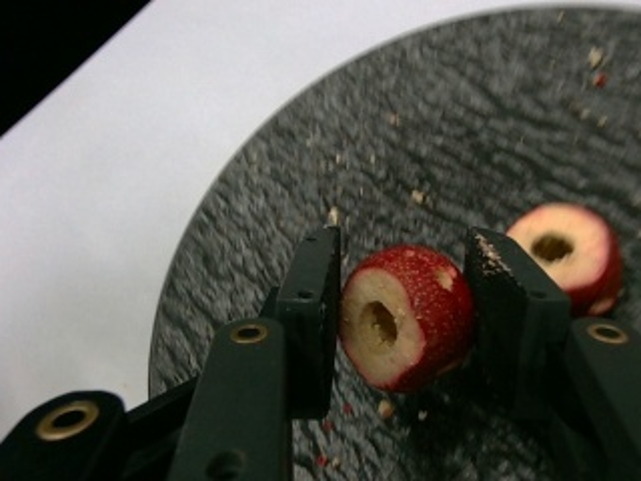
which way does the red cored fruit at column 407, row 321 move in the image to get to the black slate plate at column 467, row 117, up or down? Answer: up
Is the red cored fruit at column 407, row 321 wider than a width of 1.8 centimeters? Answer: yep
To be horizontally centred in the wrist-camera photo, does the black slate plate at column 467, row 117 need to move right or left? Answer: left
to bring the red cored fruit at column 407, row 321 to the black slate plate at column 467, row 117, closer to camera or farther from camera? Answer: farther
